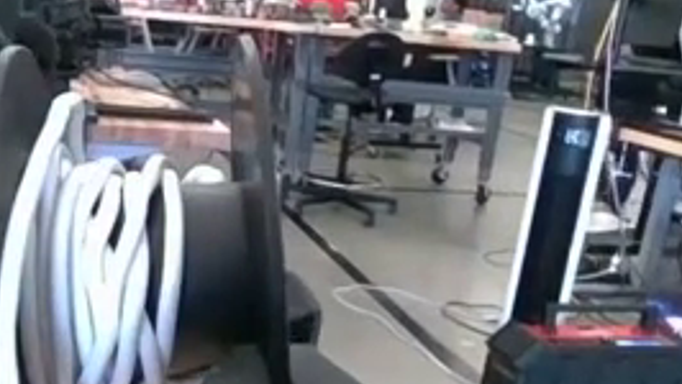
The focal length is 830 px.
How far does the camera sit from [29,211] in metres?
0.12

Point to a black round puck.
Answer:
(252,177)

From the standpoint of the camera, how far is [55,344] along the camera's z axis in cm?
11.4

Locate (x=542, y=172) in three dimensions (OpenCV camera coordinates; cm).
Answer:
(53.3, -4.8, 238.6)

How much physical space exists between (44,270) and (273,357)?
4.0 centimetres

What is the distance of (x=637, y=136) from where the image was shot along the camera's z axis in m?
3.38

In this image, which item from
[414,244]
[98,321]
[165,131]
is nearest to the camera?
[98,321]

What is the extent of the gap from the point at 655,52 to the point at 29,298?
3933mm

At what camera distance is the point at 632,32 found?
3820 millimetres

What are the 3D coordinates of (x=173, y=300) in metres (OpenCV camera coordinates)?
(-0.024, 0.016, 0.116)

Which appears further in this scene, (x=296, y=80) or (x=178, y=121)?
(x=296, y=80)

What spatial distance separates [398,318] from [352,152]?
92.49 inches

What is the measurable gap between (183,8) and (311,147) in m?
1.10

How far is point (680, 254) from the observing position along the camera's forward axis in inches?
134.35

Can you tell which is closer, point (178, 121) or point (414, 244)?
point (178, 121)

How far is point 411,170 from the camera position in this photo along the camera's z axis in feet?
17.79

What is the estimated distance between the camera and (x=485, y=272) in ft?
12.94

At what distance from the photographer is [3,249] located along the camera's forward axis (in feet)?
0.37
